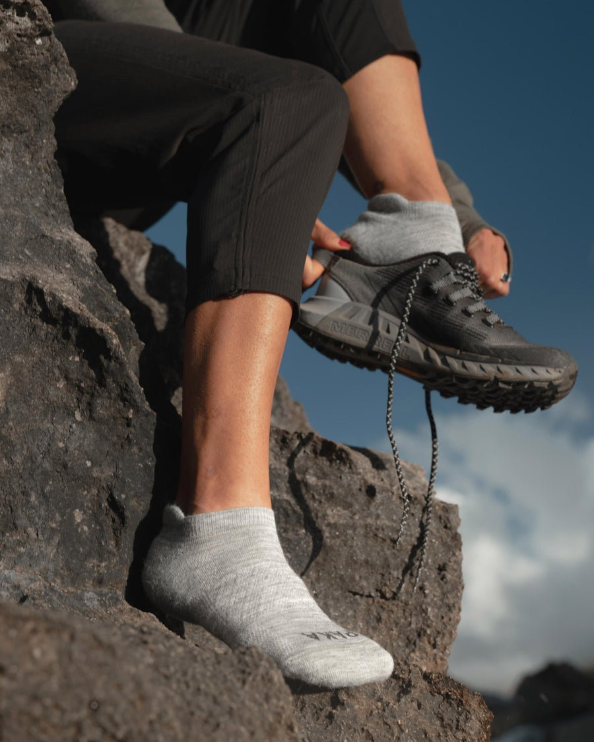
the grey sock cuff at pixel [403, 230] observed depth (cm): 95.0
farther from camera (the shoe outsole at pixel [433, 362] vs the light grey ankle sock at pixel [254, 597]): shoe outsole
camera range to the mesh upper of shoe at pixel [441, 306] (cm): 90.9
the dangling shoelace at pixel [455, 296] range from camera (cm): 90.4
